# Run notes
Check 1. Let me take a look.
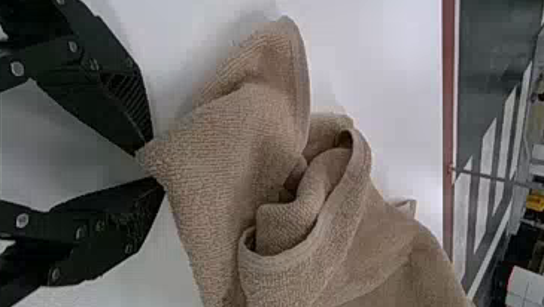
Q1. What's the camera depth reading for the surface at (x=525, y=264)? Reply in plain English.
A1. The z-distance from the camera to the surface at (x=525, y=264) is 7.66 metres.

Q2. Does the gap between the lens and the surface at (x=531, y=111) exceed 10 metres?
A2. Nope

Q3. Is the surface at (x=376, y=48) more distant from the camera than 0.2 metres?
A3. Yep

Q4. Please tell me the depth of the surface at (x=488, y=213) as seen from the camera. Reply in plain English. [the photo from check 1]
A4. The surface at (x=488, y=213) appears at a camera distance of 5.29 metres.

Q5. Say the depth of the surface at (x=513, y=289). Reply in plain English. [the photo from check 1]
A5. Looking through the camera, the surface at (x=513, y=289) is about 7.16 metres away.

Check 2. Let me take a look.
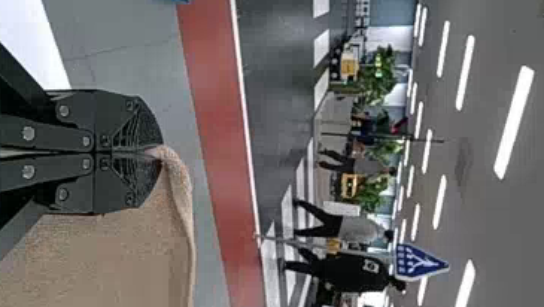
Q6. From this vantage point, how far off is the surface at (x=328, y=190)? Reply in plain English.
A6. The range from the camera to the surface at (x=328, y=190) is 9.41 metres.

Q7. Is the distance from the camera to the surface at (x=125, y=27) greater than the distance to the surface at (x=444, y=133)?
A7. Nope

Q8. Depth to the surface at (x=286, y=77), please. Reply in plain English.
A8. The distance from the camera to the surface at (x=286, y=77) is 4.67 metres.

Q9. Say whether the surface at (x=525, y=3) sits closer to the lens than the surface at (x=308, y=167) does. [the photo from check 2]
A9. Yep

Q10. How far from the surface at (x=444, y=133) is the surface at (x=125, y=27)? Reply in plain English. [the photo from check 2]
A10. A string stretched from the surface at (x=125, y=27) to the surface at (x=444, y=133) would measure 6.94 metres.

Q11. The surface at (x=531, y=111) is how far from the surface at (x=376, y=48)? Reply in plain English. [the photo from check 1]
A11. distance from the surface at (x=376, y=48) to the surface at (x=531, y=111) is roughly 7.49 metres

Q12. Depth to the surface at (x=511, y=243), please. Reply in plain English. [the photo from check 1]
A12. The depth of the surface at (x=511, y=243) is 7.78 metres.

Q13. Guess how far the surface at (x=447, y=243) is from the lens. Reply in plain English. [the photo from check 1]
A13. From where the picture was taken, the surface at (x=447, y=243) is about 3.88 metres away.

